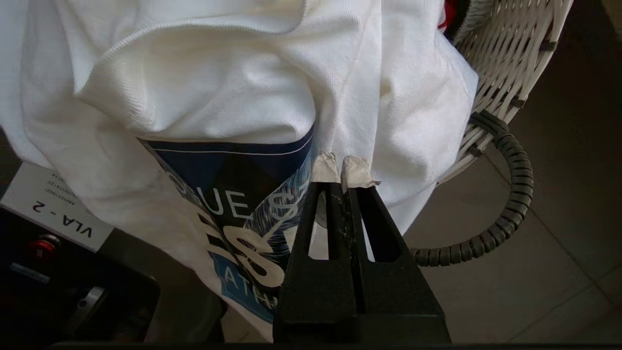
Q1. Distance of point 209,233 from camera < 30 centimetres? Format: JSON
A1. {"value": true}

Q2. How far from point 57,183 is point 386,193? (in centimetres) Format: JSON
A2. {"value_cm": 28.9}

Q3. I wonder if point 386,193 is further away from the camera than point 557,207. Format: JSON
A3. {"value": false}

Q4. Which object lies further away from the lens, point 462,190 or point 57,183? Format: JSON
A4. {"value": "point 462,190"}

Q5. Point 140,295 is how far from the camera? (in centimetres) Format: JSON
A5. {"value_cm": 34.4}

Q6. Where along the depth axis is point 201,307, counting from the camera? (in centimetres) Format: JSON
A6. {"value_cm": 36.1}

